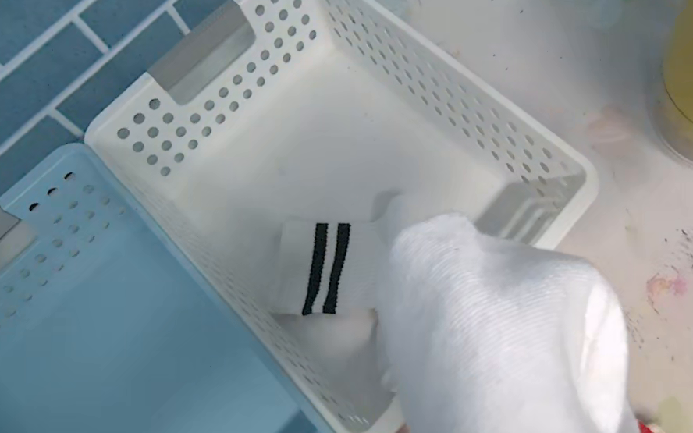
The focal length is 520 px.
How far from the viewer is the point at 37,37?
456mm

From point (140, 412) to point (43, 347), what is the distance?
0.319ft

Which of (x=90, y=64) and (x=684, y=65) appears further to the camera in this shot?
(x=90, y=64)

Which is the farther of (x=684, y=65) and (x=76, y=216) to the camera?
(x=76, y=216)

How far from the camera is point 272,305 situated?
400mm

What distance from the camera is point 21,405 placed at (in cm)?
43.1

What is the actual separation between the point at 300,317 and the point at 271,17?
222 mm

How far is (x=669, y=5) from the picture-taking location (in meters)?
0.415

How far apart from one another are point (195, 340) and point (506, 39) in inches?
13.32

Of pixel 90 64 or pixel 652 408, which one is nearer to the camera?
pixel 652 408

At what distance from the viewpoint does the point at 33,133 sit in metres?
0.492

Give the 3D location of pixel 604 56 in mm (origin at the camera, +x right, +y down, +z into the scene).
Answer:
(216, -125, 414)

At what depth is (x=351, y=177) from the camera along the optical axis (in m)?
0.430

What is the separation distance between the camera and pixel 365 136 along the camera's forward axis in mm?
442

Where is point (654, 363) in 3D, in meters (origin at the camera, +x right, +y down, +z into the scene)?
(0.207, 0.093, 0.314)

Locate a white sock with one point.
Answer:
(503, 391)

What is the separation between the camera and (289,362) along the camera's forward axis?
31.2cm

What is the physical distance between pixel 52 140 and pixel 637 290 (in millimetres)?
484
